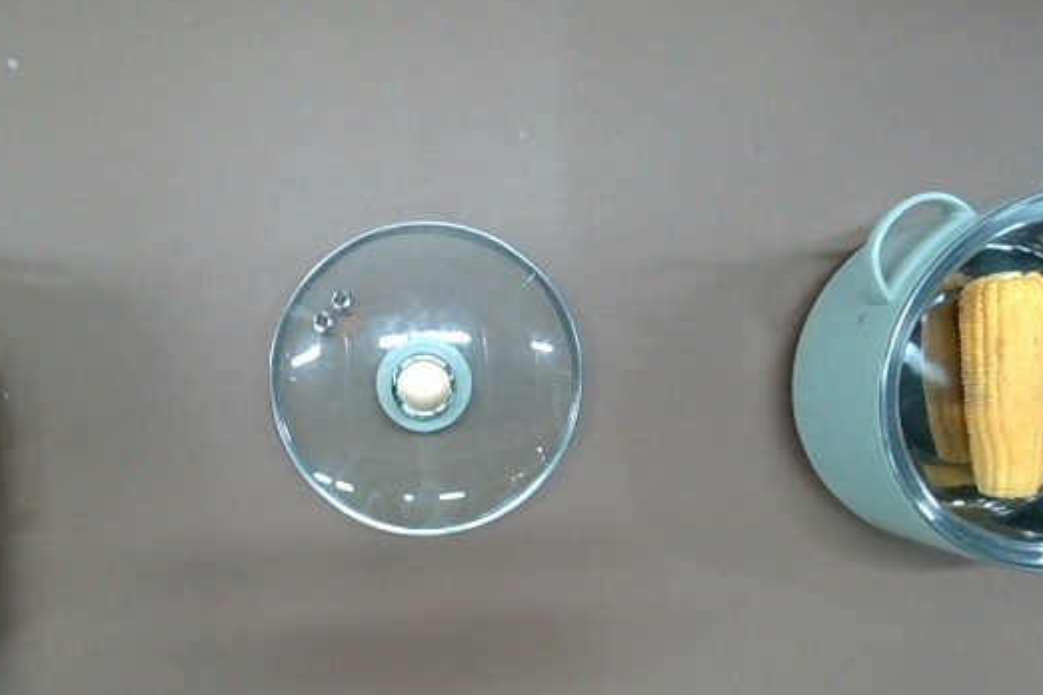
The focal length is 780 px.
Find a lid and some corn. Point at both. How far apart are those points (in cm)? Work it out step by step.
Lid: at (428, 350), depth: about 56.1 cm
Corn: at (1004, 304), depth: about 50.8 cm
Gap in the image plane: about 38.1 cm
Depth gap = 56.1 - 50.8 = 5.3 cm
Distance = sqrt(gap in the image plane^2 + depth gap^2) = sqrt(38.1^2 + 5.3^2) = 38.5 cm
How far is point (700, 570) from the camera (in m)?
0.62
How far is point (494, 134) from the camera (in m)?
0.58
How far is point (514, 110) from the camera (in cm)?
57.4
